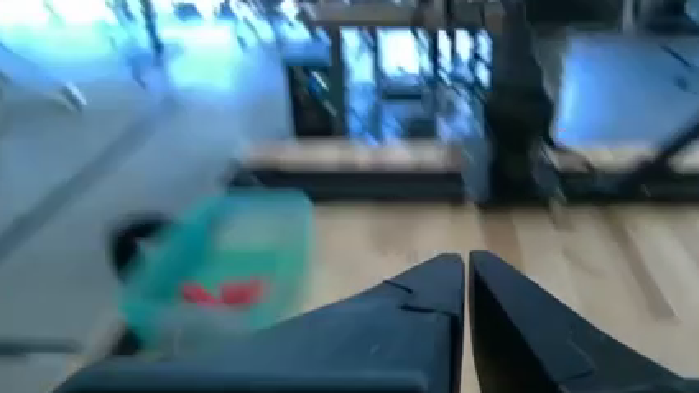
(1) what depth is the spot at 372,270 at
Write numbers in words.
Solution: fifty-seven centimetres
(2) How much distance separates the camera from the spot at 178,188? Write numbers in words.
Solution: two hundred sixty-eight centimetres
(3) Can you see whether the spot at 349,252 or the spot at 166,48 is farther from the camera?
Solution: the spot at 166,48
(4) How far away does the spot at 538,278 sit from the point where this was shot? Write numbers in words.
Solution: fifty-four centimetres
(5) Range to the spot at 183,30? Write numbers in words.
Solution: four hundred thirty-two centimetres
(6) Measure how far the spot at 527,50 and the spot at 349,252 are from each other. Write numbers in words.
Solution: thirty centimetres
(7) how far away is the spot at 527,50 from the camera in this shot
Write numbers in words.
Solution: fifty-eight centimetres
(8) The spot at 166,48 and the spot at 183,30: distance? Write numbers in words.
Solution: forty-two centimetres
